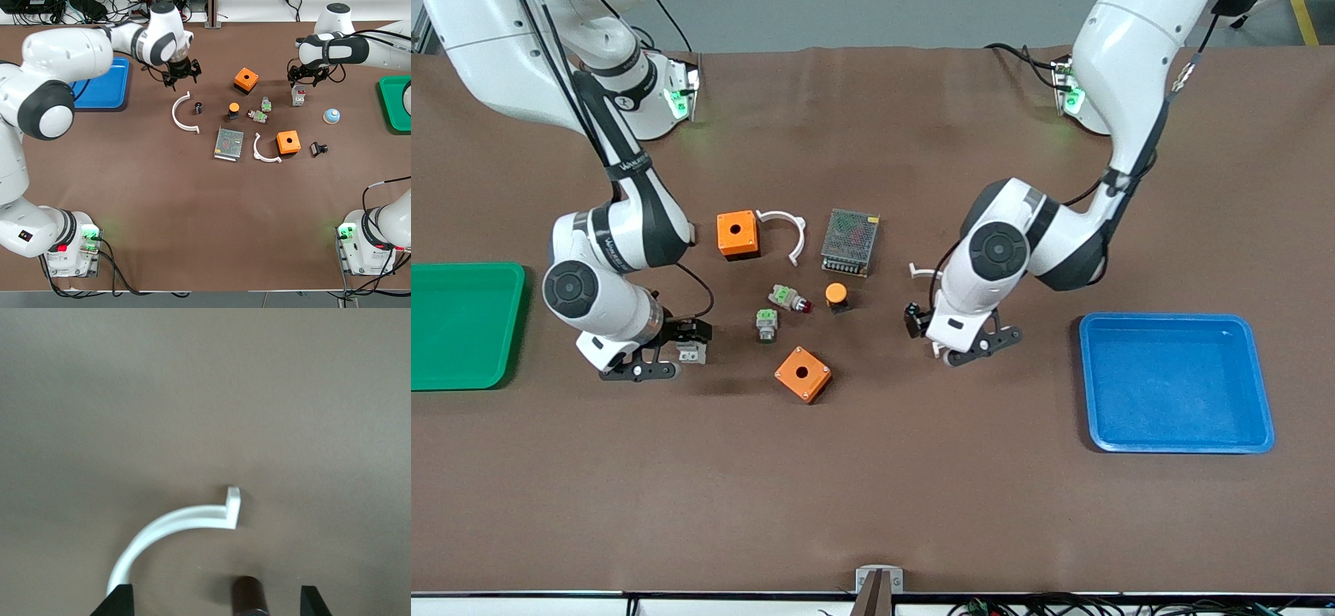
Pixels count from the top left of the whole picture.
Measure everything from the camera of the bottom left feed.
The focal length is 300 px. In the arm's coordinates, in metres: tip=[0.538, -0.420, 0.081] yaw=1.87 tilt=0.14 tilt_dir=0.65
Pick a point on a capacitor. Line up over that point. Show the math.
Capacitor: at (250, 609)
Where the gripper would land: (217, 543)
Offset right in the image ≈ 0.023 m
Offset up in the image ≈ -0.035 m
Image right, in the arm's axes = (cos(yaw), sin(yaw)) = (cos(1.87), sin(1.87)) = (-0.295, 0.956)
Image up, in the arm's axes = (-sin(yaw), cos(yaw)) = (-0.956, -0.295)
Move = offset right × image right + offset up × image up = 0.023 × (-0.295, 0.956) + (-0.035) × (-0.956, -0.295) = (0.027, 0.032) m
New position = tip + move = (0.538, -0.420) + (0.027, 0.032) = (0.565, -0.388) m
Distance to move = √(0.027² + 0.032²) = 0.042 m
Lined up already (within 0.02 m)? 0.042 ≥ 0.02, so no
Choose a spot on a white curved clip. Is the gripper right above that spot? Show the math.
White curved clip: at (167, 523)
Where the gripper would land: (217, 543)
Offset right in the image ≈ -0.036 m
Offset up in the image ≈ 0.027 m
Image right, in the arm's axes = (cos(yaw), sin(yaw)) = (cos(1.87), sin(1.87)) = (-0.295, 0.956)
Image up, in the arm's axes = (-sin(yaw), cos(yaw)) = (-0.956, -0.295)
Move = offset right × image right + offset up × image up = -0.036 × (-0.295, 0.956) + 0.027 × (-0.956, -0.295) = (-0.015, -0.042) m
New position = tip + move = (0.538, -0.420) + (-0.015, -0.042) = (0.523, -0.462) m
Distance to move = √((-0.015)² + (-0.042)²) = 0.045 m
Lined up (within 0.02 m)? 0.045 ≥ 0.02, so no
